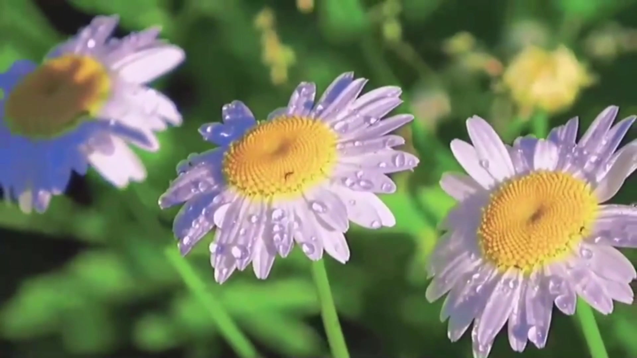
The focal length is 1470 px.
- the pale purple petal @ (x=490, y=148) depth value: 241mm.
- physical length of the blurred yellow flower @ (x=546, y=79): 19mm.
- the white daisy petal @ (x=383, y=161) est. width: 4mm.
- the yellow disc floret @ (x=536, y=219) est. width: 19mm.
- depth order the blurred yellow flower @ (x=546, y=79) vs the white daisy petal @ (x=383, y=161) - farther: The blurred yellow flower.
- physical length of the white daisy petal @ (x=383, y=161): 13mm.
